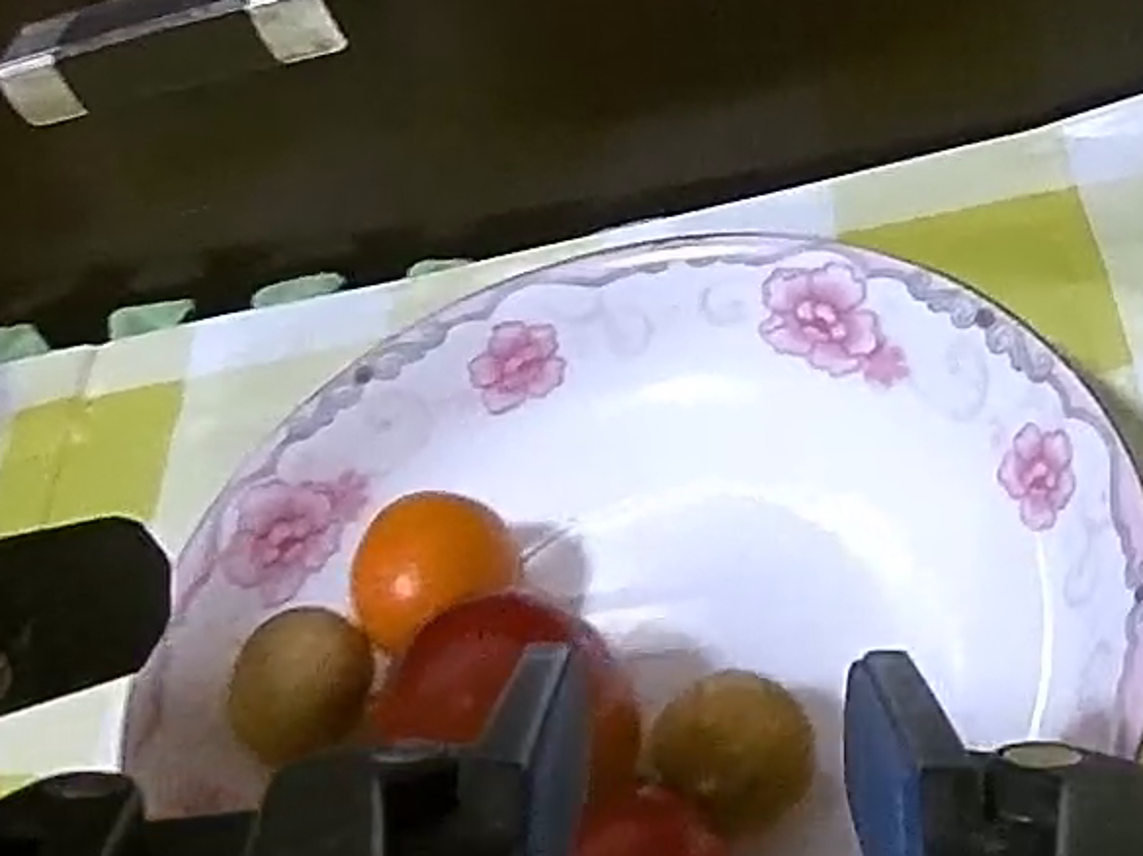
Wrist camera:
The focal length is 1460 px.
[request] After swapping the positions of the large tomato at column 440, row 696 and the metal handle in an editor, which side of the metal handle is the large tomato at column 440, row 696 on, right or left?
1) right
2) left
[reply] 2
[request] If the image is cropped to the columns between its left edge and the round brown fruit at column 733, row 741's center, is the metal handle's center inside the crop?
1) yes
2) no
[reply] 1
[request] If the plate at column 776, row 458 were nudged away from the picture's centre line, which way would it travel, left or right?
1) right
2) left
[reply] 1
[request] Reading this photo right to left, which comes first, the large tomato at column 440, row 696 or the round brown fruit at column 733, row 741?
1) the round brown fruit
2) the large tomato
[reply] 1
